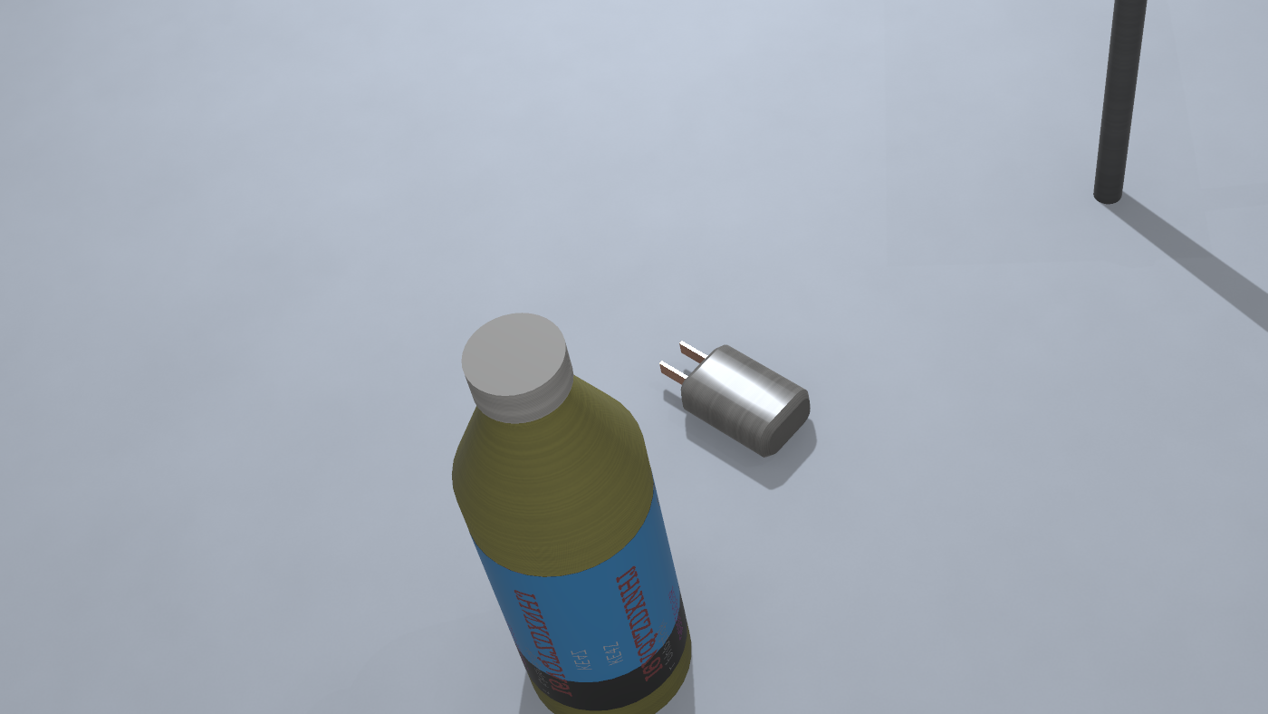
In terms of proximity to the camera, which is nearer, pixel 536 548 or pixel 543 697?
pixel 536 548

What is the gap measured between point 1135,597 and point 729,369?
17.5cm

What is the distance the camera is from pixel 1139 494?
1.979 ft

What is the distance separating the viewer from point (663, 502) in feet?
2.072

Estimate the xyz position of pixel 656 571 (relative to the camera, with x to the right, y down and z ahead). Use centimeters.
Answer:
(0.7, 6.9, 52.3)

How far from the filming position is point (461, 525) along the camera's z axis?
25.13 inches

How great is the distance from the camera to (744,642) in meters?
0.588

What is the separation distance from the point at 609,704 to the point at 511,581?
0.081 meters

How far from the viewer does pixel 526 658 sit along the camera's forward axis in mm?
555

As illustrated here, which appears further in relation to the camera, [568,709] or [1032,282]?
[1032,282]

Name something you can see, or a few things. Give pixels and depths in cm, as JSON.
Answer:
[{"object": "charger", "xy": [742, 398], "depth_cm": 63.3}]

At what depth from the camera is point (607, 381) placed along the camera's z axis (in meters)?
0.673

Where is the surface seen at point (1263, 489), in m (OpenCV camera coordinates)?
(0.232, 0.049, 0.597)

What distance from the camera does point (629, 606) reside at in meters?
0.519

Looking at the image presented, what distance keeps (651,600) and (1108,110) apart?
28.8 centimetres

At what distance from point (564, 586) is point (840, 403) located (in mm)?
191

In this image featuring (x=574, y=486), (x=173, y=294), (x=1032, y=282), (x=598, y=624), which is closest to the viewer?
(x=574, y=486)

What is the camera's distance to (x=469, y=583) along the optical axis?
0.621 meters
